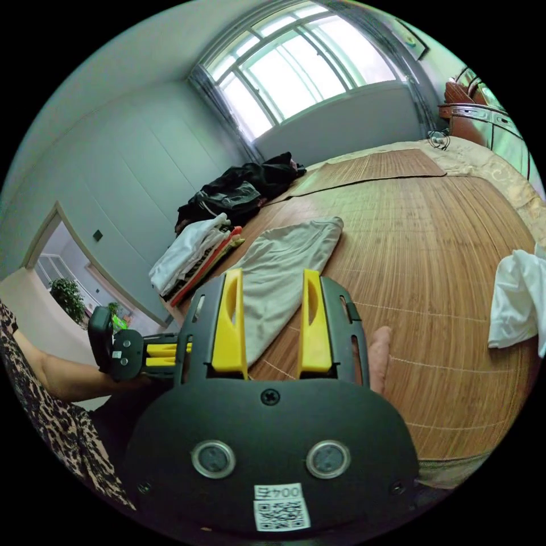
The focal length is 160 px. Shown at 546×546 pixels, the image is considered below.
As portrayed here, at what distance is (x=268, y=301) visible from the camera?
1.099 ft

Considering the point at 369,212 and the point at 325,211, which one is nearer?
the point at 369,212

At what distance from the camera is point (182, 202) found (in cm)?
185.1

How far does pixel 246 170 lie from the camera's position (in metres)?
1.014

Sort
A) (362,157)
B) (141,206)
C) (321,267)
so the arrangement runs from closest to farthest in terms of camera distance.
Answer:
(321,267), (362,157), (141,206)

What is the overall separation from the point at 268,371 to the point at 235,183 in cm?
115.7

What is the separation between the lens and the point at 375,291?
23.0cm

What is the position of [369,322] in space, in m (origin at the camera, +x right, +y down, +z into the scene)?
(0.139, 0.066, 0.201)

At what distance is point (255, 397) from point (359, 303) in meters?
0.236

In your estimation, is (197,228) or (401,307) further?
(197,228)

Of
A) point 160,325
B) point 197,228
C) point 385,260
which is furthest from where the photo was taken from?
point 160,325

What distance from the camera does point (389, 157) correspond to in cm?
64.5

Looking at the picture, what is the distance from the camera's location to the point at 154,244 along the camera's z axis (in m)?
1.679

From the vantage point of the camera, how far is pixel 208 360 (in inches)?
2.38

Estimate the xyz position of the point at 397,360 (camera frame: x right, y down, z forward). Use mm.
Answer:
(152, 104, 144)

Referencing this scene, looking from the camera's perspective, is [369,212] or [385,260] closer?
[385,260]

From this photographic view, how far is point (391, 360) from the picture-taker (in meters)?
0.149

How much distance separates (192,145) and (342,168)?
2.322 metres

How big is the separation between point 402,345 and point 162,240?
7.742 ft

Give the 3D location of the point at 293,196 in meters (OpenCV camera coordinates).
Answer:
(0.109, -0.459, 0.829)

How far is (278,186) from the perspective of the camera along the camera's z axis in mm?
1015

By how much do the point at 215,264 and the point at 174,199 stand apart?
187.3cm

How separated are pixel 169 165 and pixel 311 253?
248.0cm
